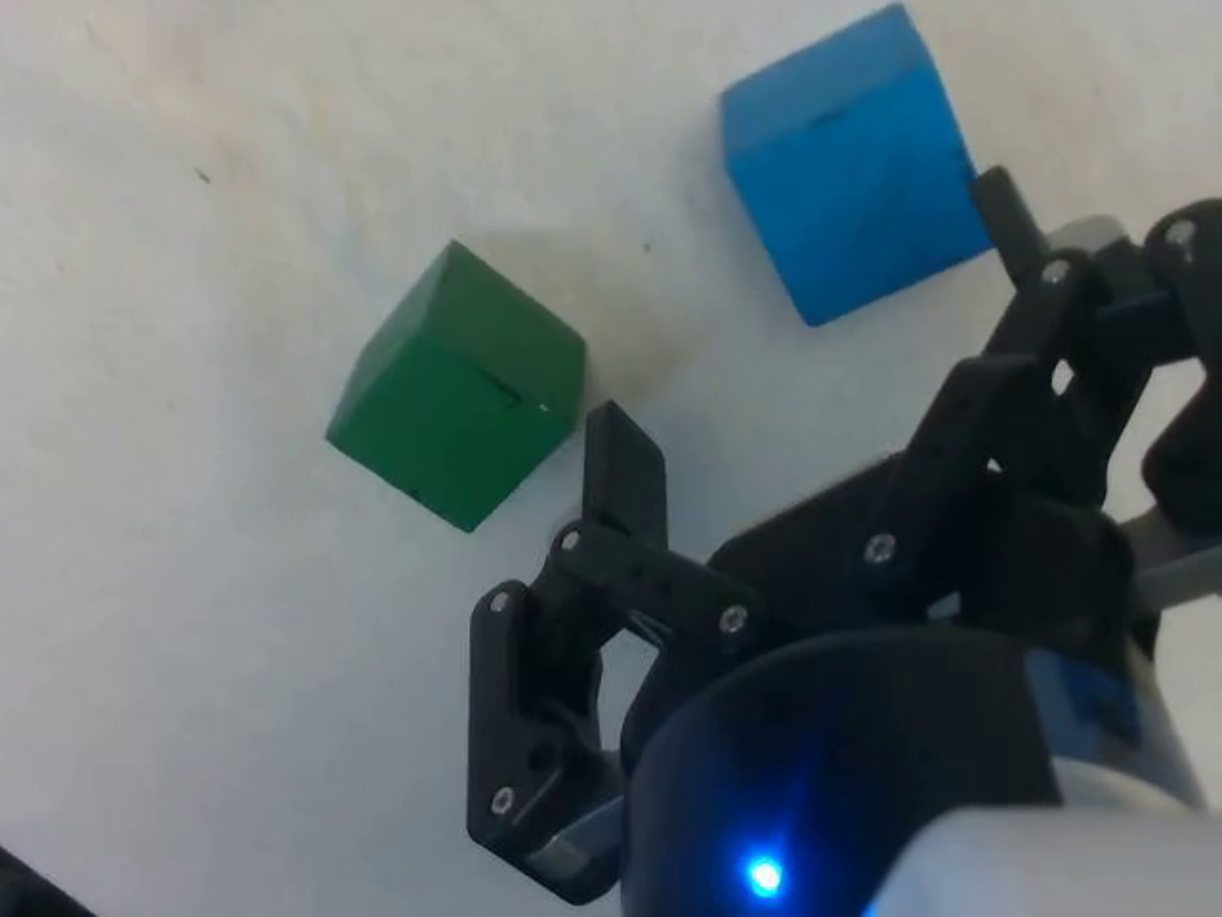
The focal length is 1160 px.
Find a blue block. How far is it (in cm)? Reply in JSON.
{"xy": [850, 167], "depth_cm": 26.1}
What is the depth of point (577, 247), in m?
0.328
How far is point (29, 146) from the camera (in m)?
0.318
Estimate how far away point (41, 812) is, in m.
0.489
